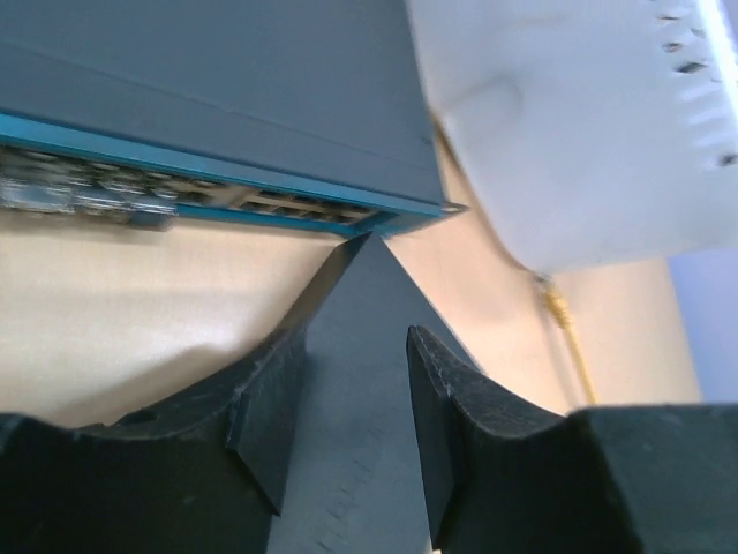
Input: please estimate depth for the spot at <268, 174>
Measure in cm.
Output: ~13.7 cm
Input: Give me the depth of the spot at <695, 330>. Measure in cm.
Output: ~68.6 cm
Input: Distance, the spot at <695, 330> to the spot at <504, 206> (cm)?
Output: ~58.0 cm
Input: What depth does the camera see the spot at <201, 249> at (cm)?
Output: ~16.0 cm
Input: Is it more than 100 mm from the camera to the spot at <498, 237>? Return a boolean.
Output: true
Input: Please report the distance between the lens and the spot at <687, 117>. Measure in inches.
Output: ~7.9 in
